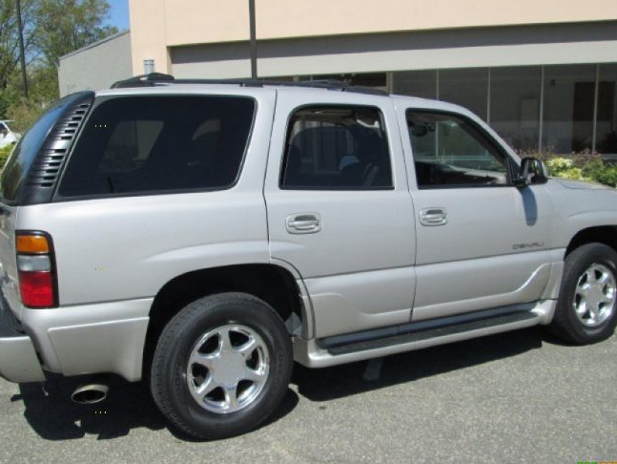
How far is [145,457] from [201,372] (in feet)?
1.74

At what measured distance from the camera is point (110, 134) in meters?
3.24

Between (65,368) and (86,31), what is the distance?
56.1 m

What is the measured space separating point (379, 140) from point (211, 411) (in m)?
1.97

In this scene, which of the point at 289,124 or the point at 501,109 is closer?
the point at 289,124

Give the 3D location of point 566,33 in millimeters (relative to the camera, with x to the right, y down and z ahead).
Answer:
(5422, -4158, 12984)

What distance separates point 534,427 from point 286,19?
1154cm

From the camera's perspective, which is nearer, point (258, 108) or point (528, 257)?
point (258, 108)

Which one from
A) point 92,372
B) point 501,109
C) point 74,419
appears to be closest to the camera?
point 92,372

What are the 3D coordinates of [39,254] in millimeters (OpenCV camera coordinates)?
(-1325, 110, 2971)

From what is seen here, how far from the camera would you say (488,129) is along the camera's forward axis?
4.41 metres

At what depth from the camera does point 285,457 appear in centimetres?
331

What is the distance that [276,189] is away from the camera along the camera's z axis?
353 centimetres

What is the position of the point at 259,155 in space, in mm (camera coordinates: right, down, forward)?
(-283, -446, 3535)

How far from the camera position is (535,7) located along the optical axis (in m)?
12.7

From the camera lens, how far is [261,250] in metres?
3.43

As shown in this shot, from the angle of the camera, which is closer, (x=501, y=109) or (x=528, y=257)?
(x=528, y=257)

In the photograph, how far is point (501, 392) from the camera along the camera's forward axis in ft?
13.4

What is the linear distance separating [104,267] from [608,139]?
15063mm

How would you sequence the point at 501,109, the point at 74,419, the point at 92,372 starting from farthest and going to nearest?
the point at 501,109 → the point at 74,419 → the point at 92,372

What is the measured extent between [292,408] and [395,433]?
2.30 ft

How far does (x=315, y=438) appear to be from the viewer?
11.5ft

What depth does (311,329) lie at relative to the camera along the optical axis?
12.0 feet
